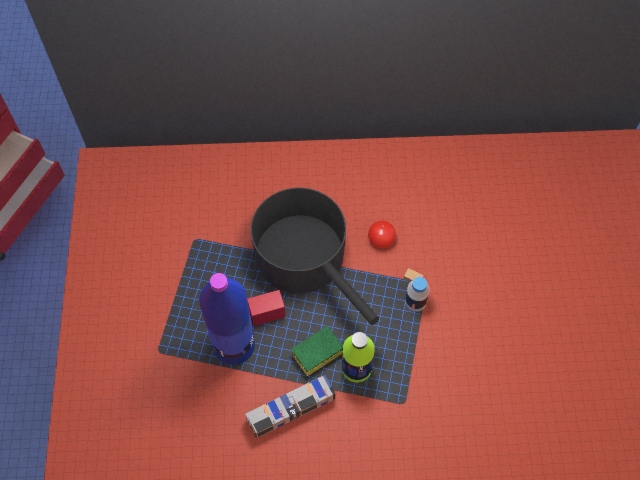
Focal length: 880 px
[request] What's the z-distance of point <545, 103> from the camera, in m?
[reply] 2.09 meters.
[request] What's the z-distance of the block at <266, 307> from the camera, in m?
[reply] 1.81 meters.
[request] What's the z-distance of the box at <290, 406> from the camera, in m?
[reply] 1.73 meters.
[request] What's the z-distance of the bottle at <227, 319> from the camera, in m?
[reply] 1.61 meters.
[request] What's the z-distance of point <559, 295> from the camera, in m?
[reply] 1.89 meters.
